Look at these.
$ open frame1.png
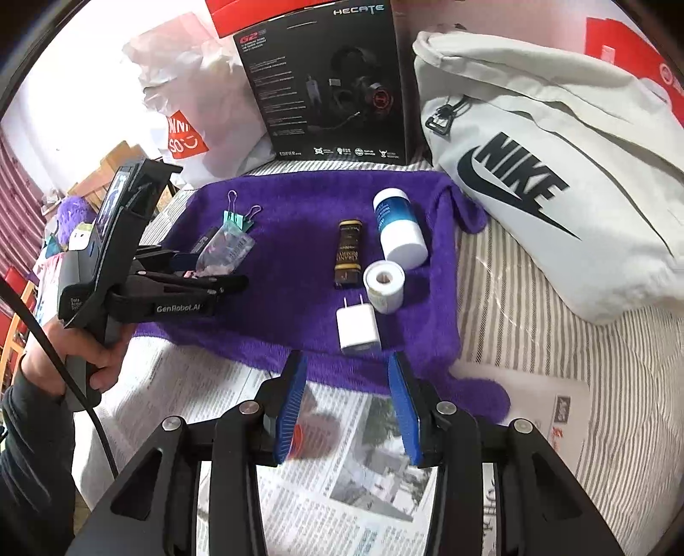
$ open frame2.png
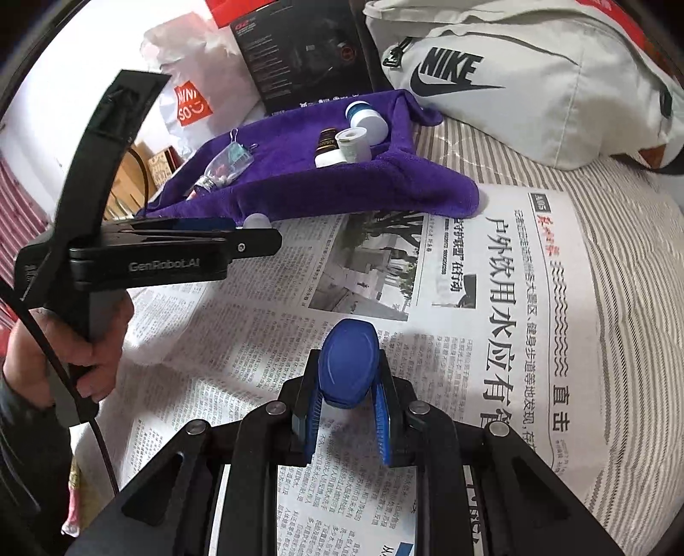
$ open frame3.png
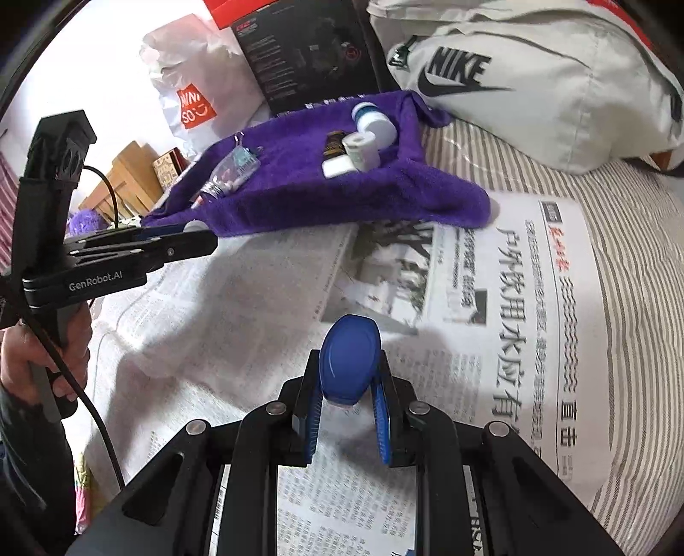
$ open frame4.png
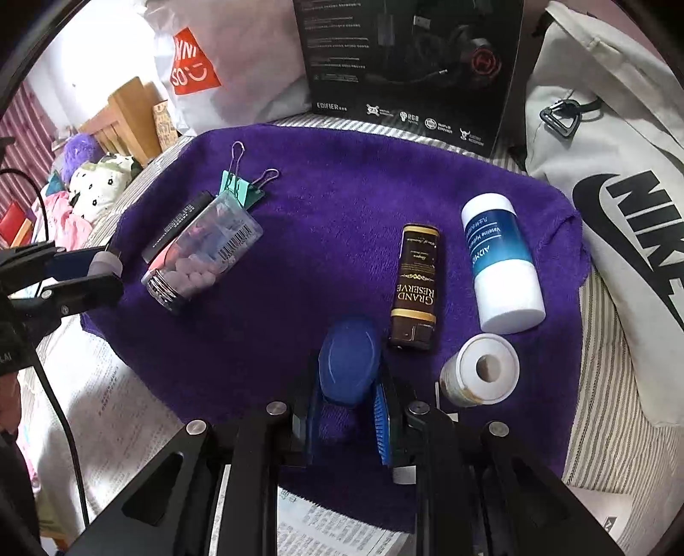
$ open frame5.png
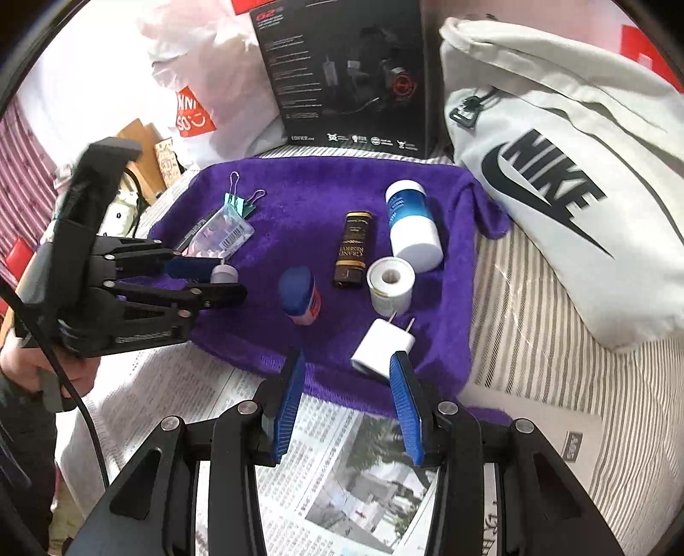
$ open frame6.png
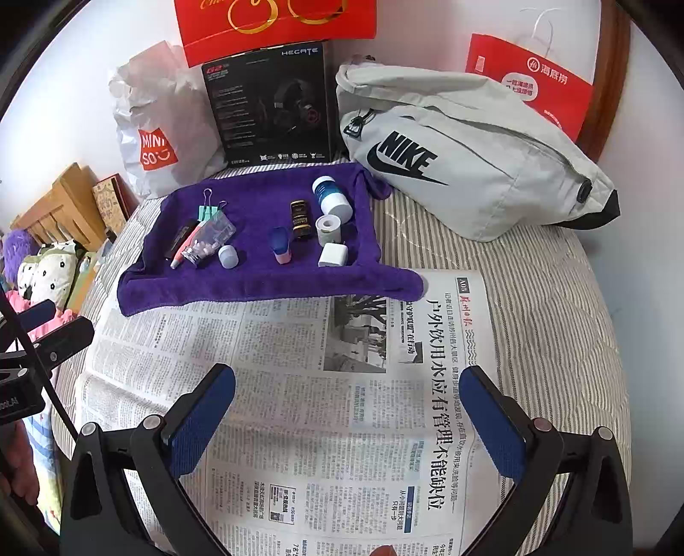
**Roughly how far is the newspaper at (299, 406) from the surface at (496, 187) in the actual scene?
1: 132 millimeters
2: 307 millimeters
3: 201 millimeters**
2: 307 millimeters

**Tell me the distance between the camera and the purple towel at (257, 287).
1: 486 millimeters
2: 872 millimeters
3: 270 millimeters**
3: 270 millimeters

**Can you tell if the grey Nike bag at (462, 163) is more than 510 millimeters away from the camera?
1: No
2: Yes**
1: No

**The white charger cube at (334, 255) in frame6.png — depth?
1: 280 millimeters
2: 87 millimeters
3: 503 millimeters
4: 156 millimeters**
1: 280 millimeters

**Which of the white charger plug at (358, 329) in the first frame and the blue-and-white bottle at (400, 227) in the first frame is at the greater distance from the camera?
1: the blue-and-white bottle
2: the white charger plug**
1: the blue-and-white bottle

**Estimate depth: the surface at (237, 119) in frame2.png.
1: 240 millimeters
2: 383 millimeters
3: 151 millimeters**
2: 383 millimeters

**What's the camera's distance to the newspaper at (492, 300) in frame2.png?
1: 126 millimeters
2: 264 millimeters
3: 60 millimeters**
1: 126 millimeters

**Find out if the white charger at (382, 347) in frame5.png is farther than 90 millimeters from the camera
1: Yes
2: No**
1: Yes

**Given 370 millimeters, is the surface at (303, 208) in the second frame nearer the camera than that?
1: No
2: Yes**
2: Yes

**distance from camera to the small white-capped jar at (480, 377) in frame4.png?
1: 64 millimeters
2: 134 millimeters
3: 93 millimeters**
3: 93 millimeters

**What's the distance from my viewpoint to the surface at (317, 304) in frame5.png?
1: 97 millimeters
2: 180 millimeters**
2: 180 millimeters

